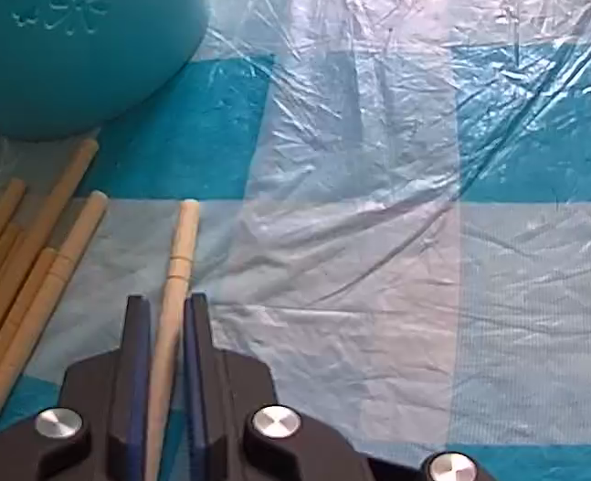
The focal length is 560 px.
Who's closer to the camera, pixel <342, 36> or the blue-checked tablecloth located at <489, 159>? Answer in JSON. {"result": "blue-checked tablecloth located at <489, 159>"}
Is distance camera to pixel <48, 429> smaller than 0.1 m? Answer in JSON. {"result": true}
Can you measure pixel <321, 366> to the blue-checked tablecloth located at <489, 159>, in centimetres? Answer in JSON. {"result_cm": 6.7}
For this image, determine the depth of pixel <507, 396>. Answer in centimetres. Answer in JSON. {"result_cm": 10.9}
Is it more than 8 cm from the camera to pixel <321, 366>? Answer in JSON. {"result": true}
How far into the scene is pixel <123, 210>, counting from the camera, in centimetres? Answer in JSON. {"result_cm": 15.4}
